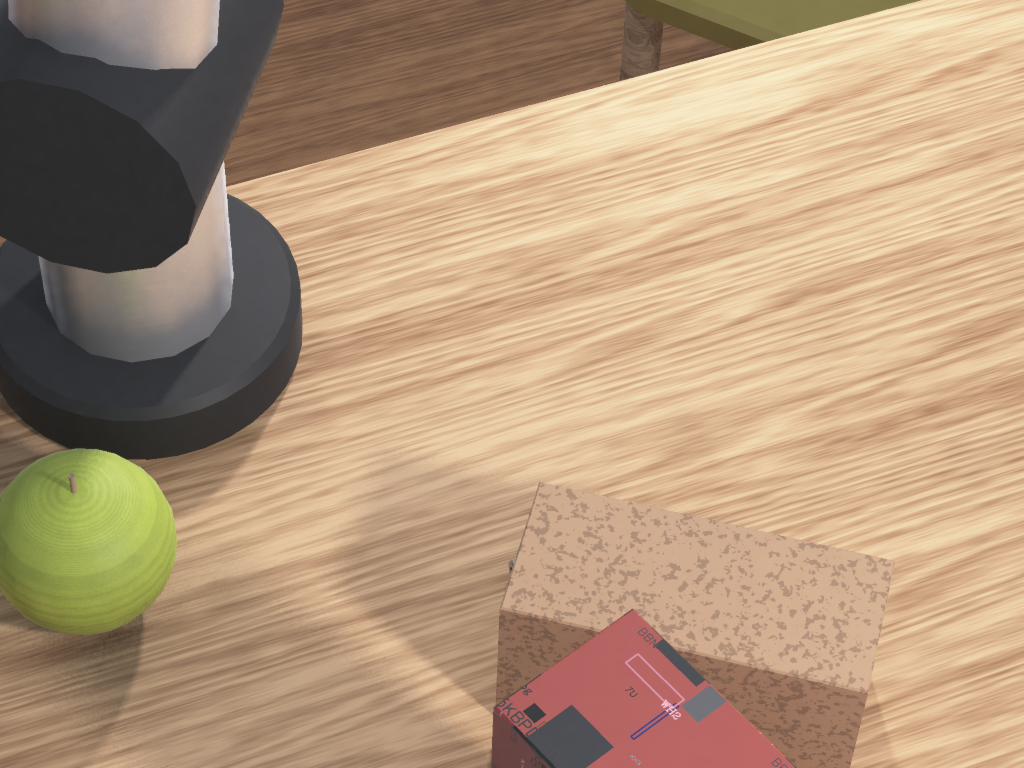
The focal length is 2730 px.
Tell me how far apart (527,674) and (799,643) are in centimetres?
11.0

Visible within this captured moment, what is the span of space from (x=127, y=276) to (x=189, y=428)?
77 millimetres

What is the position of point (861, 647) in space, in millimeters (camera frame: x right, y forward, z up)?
(131, 1022, -99)

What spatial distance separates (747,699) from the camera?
1.03 meters

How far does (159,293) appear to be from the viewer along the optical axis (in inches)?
44.17

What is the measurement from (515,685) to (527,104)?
143.1 cm

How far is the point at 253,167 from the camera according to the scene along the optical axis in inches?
94.26

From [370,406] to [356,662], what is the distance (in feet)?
0.43

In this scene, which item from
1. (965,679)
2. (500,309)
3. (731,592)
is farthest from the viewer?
(500,309)

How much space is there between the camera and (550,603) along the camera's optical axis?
1030 millimetres

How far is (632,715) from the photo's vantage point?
90.1 centimetres

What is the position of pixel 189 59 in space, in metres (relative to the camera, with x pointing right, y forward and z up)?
(-0.122, 1.030, 0.123)

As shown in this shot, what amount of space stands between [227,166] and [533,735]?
1552 mm

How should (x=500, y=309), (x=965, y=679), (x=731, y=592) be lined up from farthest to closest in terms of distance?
(x=500, y=309) > (x=965, y=679) > (x=731, y=592)

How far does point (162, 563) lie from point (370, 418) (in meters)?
0.14

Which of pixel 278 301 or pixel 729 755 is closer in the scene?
pixel 729 755

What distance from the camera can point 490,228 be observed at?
1251 millimetres

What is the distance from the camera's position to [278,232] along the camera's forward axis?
120.4 centimetres

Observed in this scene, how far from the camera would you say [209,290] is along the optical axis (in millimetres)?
1143

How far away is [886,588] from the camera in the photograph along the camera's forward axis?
103.9 cm

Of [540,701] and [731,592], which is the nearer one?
[540,701]

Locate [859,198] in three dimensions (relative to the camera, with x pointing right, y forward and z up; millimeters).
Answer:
(162, 1268, 86)
